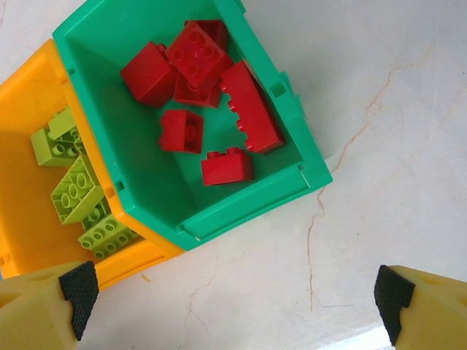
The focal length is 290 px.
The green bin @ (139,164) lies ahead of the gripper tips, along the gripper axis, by 0.117 meters.
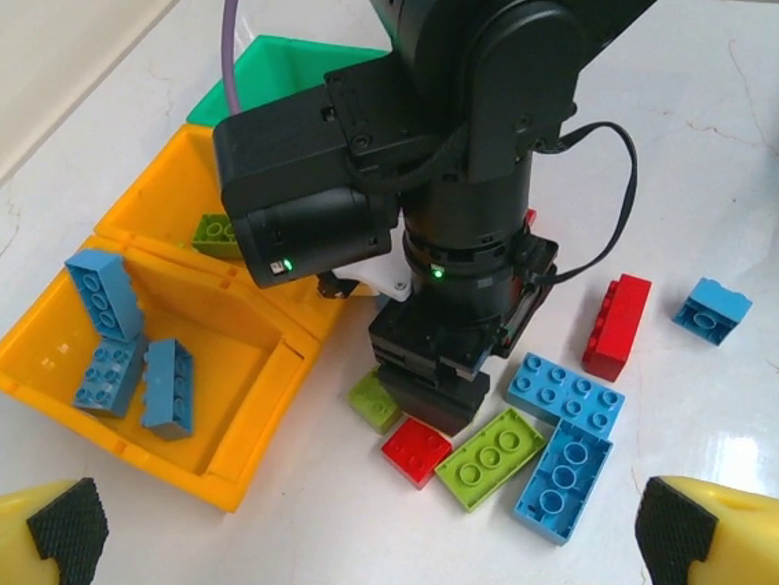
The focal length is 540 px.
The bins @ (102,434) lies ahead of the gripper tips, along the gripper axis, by 0.172 meters.
